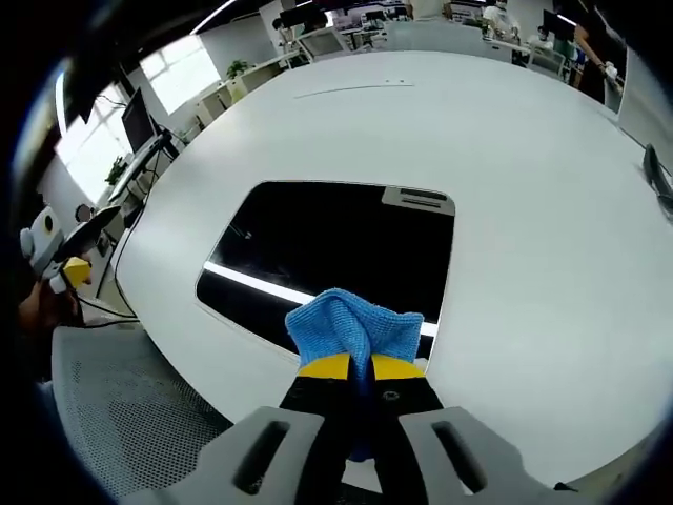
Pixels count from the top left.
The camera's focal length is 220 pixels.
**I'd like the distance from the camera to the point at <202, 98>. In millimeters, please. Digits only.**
2634

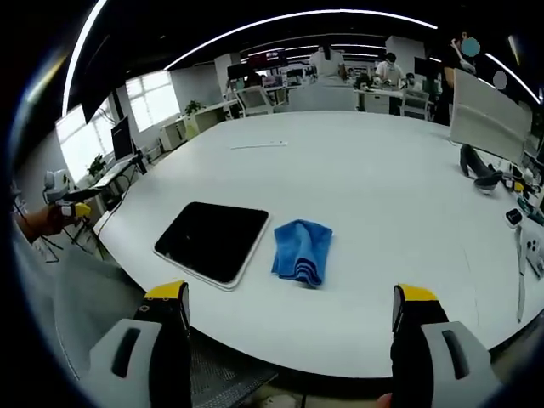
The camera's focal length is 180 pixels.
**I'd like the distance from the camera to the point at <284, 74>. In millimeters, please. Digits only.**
2541

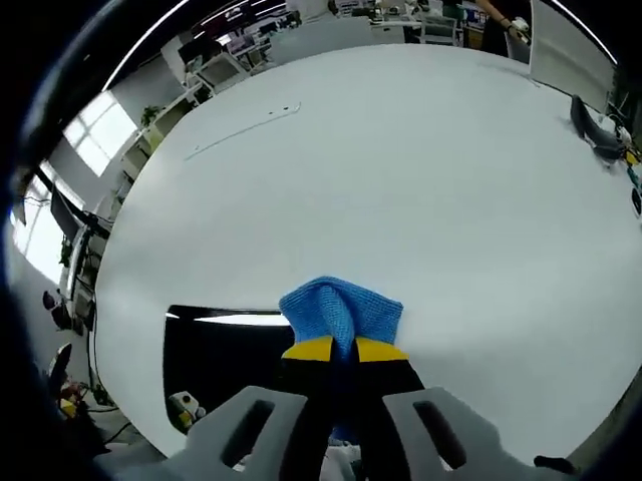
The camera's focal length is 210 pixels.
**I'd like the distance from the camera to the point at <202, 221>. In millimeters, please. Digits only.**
240

